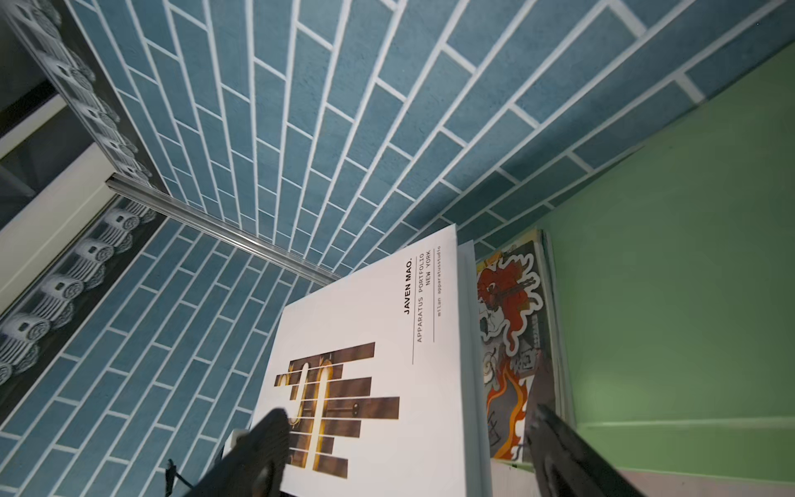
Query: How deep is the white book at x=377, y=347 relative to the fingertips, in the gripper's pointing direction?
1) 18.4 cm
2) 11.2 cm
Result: 2) 11.2 cm
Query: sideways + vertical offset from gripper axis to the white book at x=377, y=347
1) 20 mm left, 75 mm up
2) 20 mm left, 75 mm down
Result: 2) 20 mm left, 75 mm down
